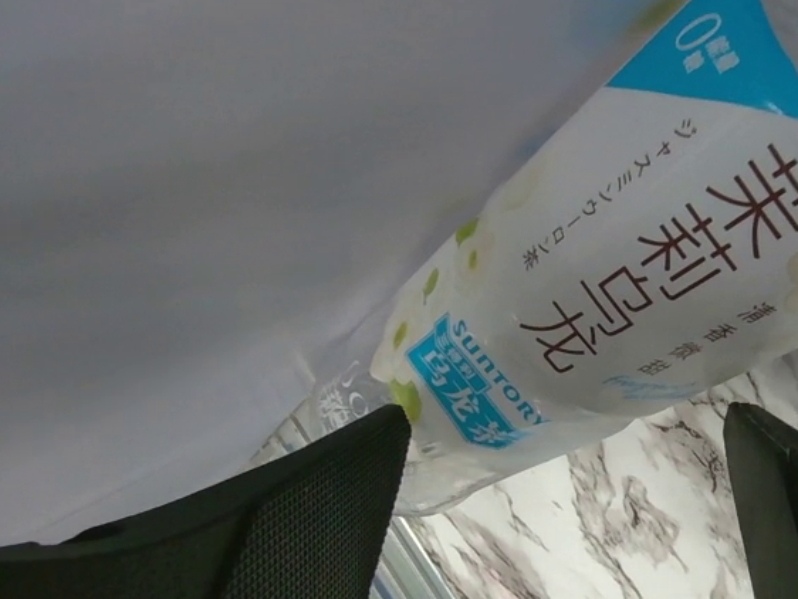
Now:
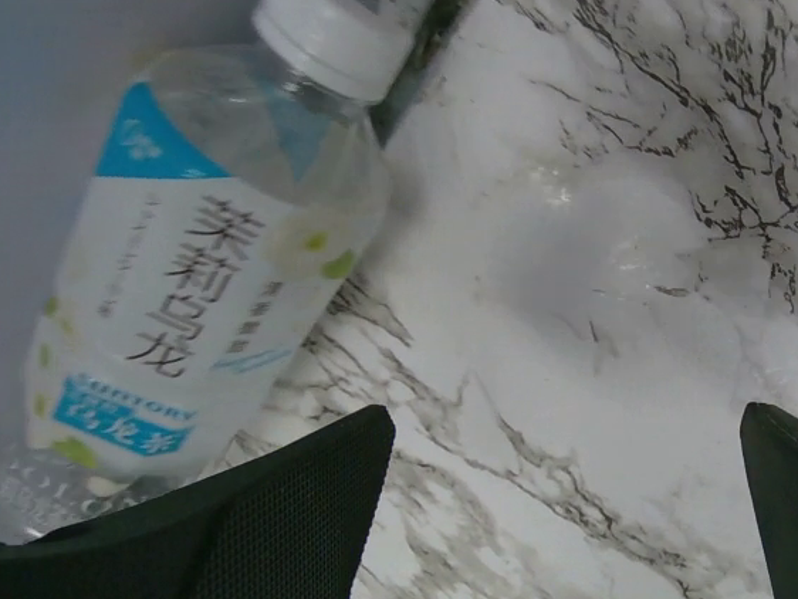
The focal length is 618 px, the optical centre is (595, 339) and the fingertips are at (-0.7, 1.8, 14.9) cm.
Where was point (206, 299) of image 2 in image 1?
[664, 291]
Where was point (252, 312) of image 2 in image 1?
[706, 333]
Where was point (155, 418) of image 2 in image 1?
[504, 406]
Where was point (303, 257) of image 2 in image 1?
out of view
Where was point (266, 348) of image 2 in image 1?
[676, 382]
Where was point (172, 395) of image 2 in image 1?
[539, 390]
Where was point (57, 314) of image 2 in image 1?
[470, 241]
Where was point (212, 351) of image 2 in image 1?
[620, 360]
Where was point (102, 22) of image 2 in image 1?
out of view
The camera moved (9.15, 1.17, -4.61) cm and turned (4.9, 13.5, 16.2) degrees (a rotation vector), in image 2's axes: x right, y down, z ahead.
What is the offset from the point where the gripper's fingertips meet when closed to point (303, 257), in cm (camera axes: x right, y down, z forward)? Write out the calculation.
Same point in image 1: out of view, so can't triangulate
Depth ≈ 15.9 cm
Right of the camera = (x - centre x) * depth / focal length = (303 - 595) * 15.9 / 618 = -7.5 cm
Down from the camera = (y - centre y) * depth / focal length = (257 - 339) * 15.9 / 618 = -2.1 cm
Offset = (right, down, depth) - fingertips = (-7.5, -2.1, 15.9) - (-0.7, 1.8, 14.9) = (-6.8, -3.9, 1.0) cm
Between the fingers? no
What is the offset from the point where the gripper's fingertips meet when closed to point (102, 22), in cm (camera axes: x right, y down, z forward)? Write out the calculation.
Same point in image 1: out of view, so can't triangulate
Depth ≈ 13.0 cm
Right of the camera ≈ -10.5 cm
Down from the camera ≈ -6.8 cm
Offset = (right, down, depth) - fingertips = (-10.5, -6.8, 13.0) - (-0.7, 1.8, 14.9) = (-9.8, -8.6, -1.9) cm
Between the fingers? no
